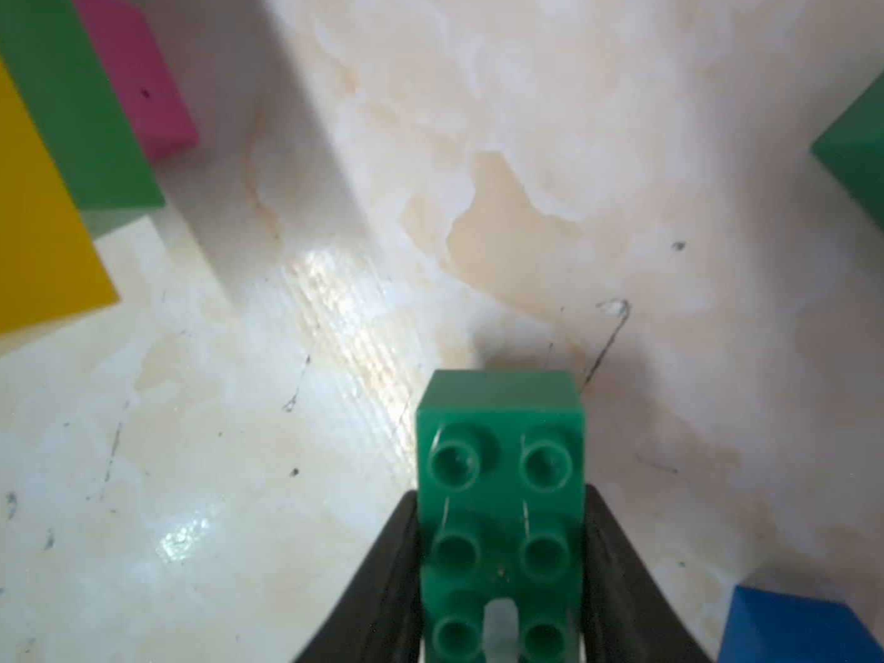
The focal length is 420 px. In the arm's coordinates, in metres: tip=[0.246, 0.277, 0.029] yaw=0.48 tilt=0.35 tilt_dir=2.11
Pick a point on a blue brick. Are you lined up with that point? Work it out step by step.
Blue brick: pixel (779, 627)
Where the gripper would land: (506, 518)
Offset right in the image ~ 0.071 m
Offset up in the image ~ -0.035 m
Image right, in the arm's axes = (cos(yaw), sin(yaw)) = (cos(0.48), sin(0.48)) = (0.887, 0.462)
Image up, in the arm's axes = (-sin(yaw), cos(yaw)) = (-0.462, 0.887)
Move = offset right * image right + offset up * image up = 0.071 * (0.887, 0.462) + (-0.035) * (-0.462, 0.887) = (0.079, 0.002) m
Target = tip + move = (0.246, 0.277) + (0.079, 0.002) = (0.325, 0.279) m
Length of the move = sqrt(0.079**2 + 0.002**2) = 0.079 m
Lined up (within 0.02 m)? 0.079 >= 0.02, so no
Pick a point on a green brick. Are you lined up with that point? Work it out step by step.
Green brick: pixel (500, 424)
Where the gripper would land: (506, 518)
Offset right in the image ~ -0.001 m
Offset up in the image ~ 0.026 m
Image right, in the arm's axes = (cos(yaw), sin(yaw)) = (cos(0.48), sin(0.48)) = (0.887, 0.462)
Image up, in the arm's axes = (-sin(yaw), cos(yaw)) = (-0.462, 0.887)
Move = offset right * image right + offset up * image up = -0.001 * (0.887, 0.462) + 0.026 * (-0.462, 0.887) = (-0.013, 0.023) m
Target = tip + move = (0.246, 0.277) + (-0.013, 0.023) = (0.233, 0.300) m
Length of the move = sqrt((-0.013)**2 + 0.023**2) = 0.026 m
Lined up (within 0.02 m)? 0.026 >= 0.02, so no
